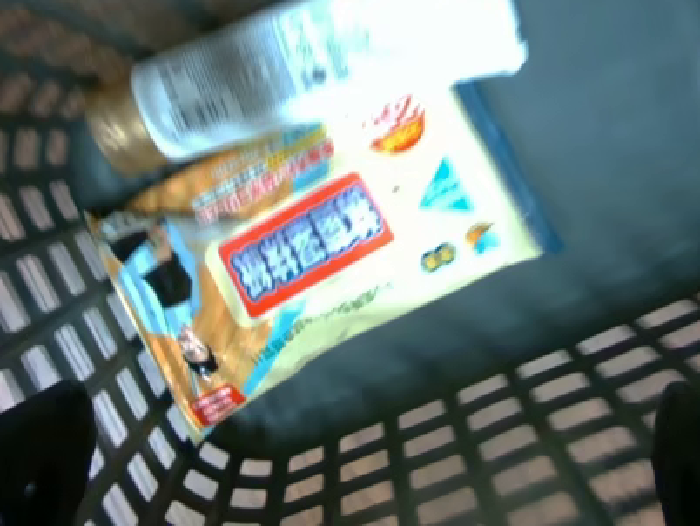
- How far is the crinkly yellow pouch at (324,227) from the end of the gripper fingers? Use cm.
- 19.7 cm
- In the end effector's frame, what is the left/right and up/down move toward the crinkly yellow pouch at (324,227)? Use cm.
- left: 2.0 cm, down: 6.1 cm
